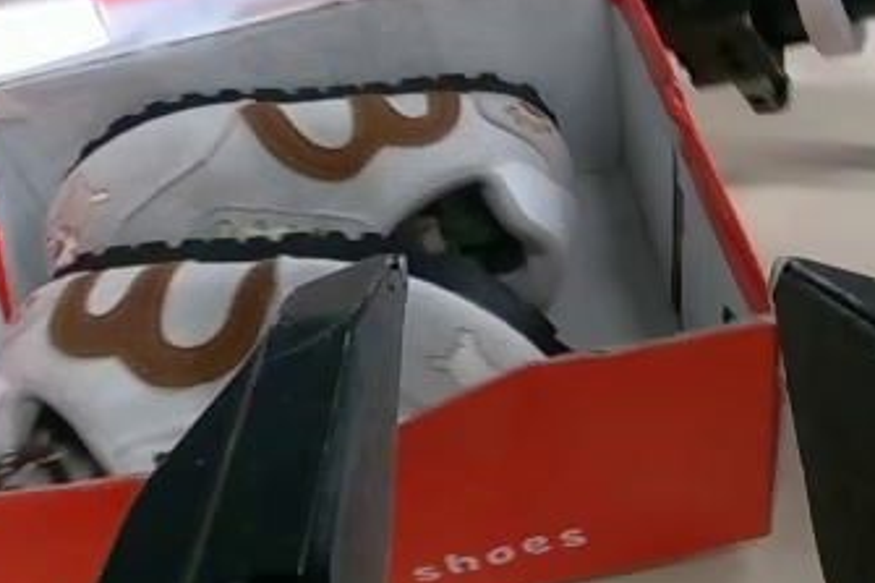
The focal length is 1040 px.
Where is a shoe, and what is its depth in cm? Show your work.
Position in the image: (450, 163)
Endpoints: (79, 160), (569, 194)
Size in pixels = √((569 - 79)² + (194 - 160)²) = 491 px
Actual size ≈ 13.7 cm
Distance = focal length · actual size / size in pixels = 1040 · 13.7 / 491 = 29.0 cm
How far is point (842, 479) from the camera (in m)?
0.083
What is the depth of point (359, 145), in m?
0.279
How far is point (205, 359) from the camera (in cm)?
22.8
